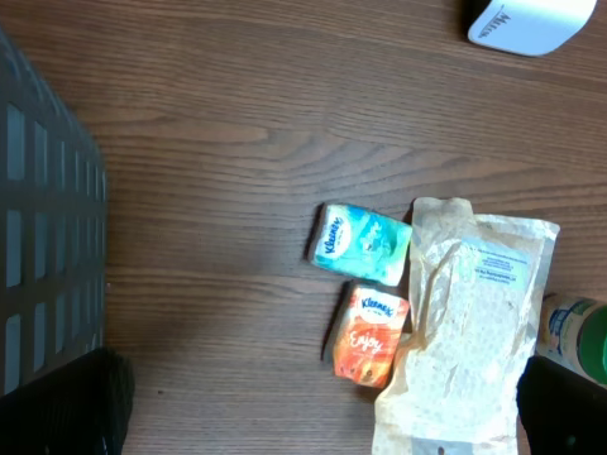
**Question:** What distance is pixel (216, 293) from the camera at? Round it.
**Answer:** around 13 in

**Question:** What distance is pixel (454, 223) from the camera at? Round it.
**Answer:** around 13 in

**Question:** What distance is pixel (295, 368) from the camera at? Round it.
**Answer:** around 14 in

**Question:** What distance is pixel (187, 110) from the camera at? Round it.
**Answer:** around 13 in

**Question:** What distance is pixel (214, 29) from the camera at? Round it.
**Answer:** around 13 in

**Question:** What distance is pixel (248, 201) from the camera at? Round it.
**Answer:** around 13 in

